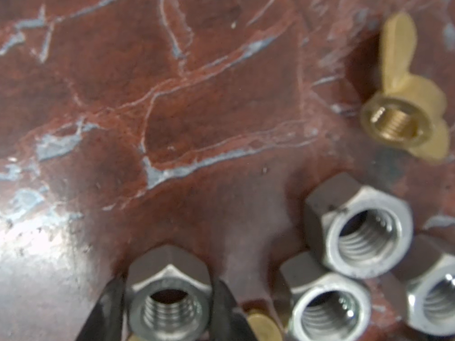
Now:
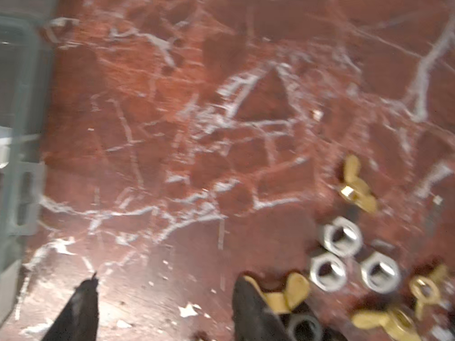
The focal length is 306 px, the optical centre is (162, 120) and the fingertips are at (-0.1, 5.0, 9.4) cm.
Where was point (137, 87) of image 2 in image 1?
out of view
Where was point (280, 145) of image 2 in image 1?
[198, 10]
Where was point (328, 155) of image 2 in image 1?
[333, 23]
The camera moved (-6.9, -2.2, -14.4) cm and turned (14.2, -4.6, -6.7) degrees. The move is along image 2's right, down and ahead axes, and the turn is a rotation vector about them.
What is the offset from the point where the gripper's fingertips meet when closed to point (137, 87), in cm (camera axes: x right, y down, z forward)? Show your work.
Same point in image 1: out of view, so can't triangulate
Estimated depth ~ 22.7 cm
Right of the camera ~ -1.8 cm
Down from the camera ~ -2.3 cm
From the fingertips = (right, down, depth) - fingertips = (-1.8, -2.3, 22.7) - (-0.1, 5.0, 9.4) = (-1.7, -7.3, 13.3) cm
Between the fingers? no
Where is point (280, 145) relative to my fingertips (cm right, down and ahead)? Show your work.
Same point in image 1: (198, 10)
Lens distortion: small
Without the rotation = (198, 10) rotated by (-14.2, 4.6, 6.7) degrees = (228, 95)
Parallax in x = 228 - 280 = -52 px
Pixels from centre = 228 - 162 = 66 px
Depth = (focal length * move right - pixels from centre * move ahead) / parallax = (306 * (-6.9) - 66 * (-14.4)) / (-52) = (-2111.4 - (-950.4)) / (-52) = -1161 / (-52) = 22.3 cm
Right of the camera ~ 8.7 cm
Down from the camera ~ 1.7 cm
From the fingertips = (right, down, depth) - fingertips = (8.7, 1.7, 22.3) - (-0.1, 5.0, 9.4) = (8.8, -3.3, 12.9) cm
Between the fingers? no
